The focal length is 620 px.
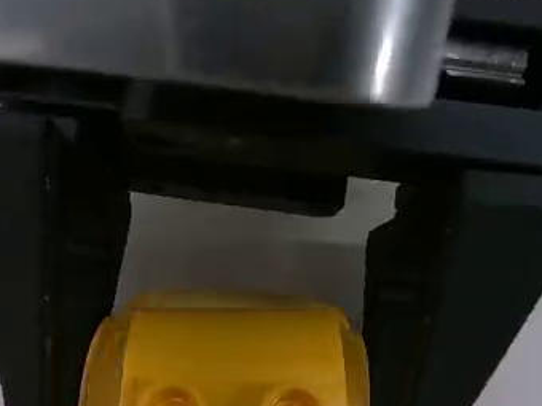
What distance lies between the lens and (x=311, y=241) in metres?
0.169

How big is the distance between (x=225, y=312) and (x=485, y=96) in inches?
2.13

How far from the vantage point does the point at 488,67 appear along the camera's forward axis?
0.102m

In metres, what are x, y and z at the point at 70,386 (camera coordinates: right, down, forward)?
(-0.035, 0.032, 0.104)

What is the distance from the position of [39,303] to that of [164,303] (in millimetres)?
20

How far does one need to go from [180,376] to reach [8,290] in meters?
0.032

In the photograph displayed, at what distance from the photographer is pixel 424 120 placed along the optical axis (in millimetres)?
90

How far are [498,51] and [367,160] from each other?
28mm

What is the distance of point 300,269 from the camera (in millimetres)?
165

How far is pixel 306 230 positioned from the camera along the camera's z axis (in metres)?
0.171

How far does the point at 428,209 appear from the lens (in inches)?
3.86

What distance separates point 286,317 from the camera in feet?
0.308

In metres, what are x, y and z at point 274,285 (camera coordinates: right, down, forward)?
(0.001, 0.022, 0.162)

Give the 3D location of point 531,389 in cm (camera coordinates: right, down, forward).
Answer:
(6.3, 4.5, 15.0)

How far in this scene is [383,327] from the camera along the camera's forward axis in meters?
0.108

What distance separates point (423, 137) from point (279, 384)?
0.131 ft

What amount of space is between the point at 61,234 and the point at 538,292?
0.073 metres

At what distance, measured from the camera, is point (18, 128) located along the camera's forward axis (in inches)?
3.49
